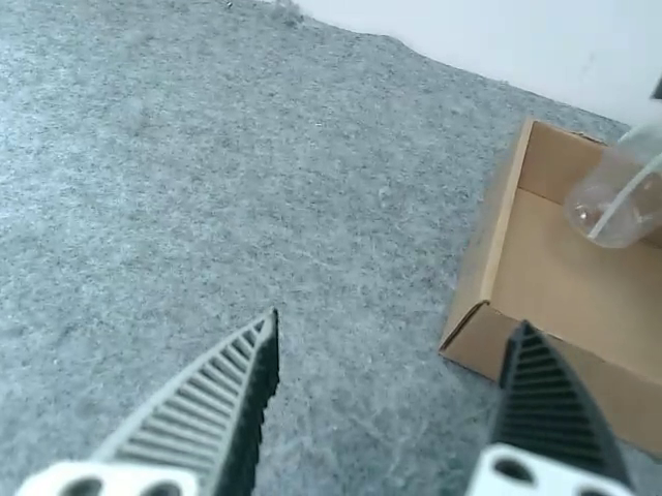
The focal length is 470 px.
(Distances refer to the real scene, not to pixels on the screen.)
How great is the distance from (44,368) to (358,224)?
8.01 inches

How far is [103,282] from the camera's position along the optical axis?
27.0 cm

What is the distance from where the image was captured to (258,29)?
49.0 centimetres

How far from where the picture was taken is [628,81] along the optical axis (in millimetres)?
468

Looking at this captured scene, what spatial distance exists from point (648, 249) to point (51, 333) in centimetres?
40.8

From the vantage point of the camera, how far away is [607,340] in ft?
0.98

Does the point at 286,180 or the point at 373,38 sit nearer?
the point at 286,180

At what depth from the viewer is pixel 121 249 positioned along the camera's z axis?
0.29m

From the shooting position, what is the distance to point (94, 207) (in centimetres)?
30.5

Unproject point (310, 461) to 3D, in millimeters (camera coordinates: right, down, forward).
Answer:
(-9, 99, 222)

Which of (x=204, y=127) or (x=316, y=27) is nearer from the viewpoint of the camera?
(x=204, y=127)

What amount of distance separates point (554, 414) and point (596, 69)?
501 millimetres

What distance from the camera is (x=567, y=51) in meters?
0.47

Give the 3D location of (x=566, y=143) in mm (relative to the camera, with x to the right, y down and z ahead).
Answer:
(168, -78, 335)

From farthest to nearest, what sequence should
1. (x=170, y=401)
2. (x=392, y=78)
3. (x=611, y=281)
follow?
1. (x=392, y=78)
2. (x=611, y=281)
3. (x=170, y=401)

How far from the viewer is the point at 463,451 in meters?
0.24

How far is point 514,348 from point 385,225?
0.23m

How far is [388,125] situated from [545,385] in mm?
353

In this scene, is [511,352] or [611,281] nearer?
[511,352]

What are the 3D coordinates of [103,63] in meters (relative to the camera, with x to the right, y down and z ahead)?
(-0.197, -0.164, 0.406)

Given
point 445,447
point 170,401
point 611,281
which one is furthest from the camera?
point 611,281

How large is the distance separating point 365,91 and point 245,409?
0.40 metres

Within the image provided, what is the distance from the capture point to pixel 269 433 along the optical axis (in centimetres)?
22.8
